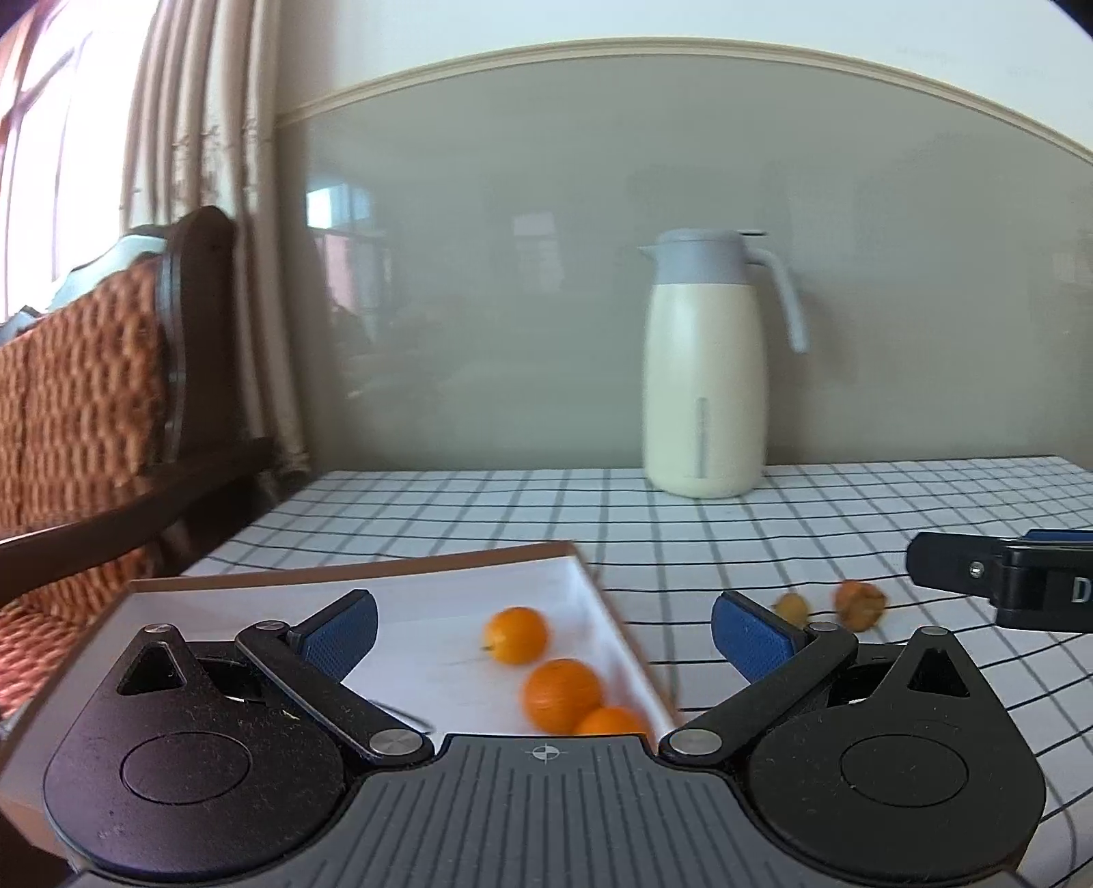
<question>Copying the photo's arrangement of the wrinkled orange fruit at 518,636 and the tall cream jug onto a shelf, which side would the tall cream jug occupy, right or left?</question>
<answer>right</answer>
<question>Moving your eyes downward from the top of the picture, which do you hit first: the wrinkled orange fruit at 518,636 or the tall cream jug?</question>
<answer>the tall cream jug</answer>
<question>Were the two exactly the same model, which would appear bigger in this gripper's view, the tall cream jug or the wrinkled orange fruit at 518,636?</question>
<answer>the wrinkled orange fruit</answer>
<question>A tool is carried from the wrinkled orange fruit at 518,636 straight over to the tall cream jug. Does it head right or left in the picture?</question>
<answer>right</answer>
